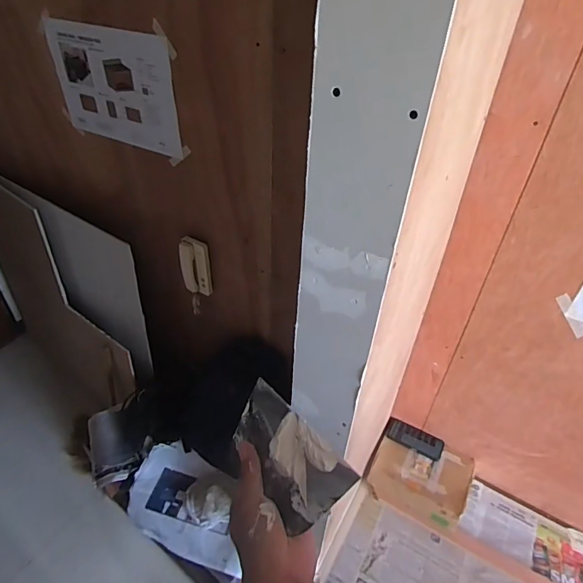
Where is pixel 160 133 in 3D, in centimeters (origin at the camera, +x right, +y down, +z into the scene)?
(-38.3, -45.9, 124.1)

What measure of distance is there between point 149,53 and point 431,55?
0.99m

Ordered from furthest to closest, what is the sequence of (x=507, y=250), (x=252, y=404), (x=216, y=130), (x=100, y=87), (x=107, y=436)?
(x=107, y=436)
(x=100, y=87)
(x=216, y=130)
(x=507, y=250)
(x=252, y=404)

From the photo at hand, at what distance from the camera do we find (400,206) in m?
0.42

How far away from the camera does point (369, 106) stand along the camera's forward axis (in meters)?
0.39

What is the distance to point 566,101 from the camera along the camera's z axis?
723mm

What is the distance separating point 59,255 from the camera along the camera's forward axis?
1.78 meters

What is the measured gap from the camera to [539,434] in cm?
113.0

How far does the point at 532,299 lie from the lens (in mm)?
947

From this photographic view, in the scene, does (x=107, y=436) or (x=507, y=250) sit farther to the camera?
(x=107, y=436)

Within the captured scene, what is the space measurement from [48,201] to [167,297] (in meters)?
0.64

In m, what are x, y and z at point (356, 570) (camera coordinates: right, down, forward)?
(0.167, 0.722, 1.128)

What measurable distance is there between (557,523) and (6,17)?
2.25 m

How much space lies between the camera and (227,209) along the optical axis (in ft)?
4.19

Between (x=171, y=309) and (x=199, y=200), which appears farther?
(x=171, y=309)

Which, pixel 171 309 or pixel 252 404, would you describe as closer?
pixel 252 404

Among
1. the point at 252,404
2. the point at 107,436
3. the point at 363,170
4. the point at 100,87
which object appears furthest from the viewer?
the point at 107,436

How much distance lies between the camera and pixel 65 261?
1792 millimetres

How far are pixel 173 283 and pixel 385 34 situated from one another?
135.7 centimetres

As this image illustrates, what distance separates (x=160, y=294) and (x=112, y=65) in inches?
30.99

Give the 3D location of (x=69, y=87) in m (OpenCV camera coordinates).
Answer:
(-0.699, -0.643, 1.336)

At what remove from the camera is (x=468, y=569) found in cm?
115.3

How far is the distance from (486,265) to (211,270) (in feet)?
2.84
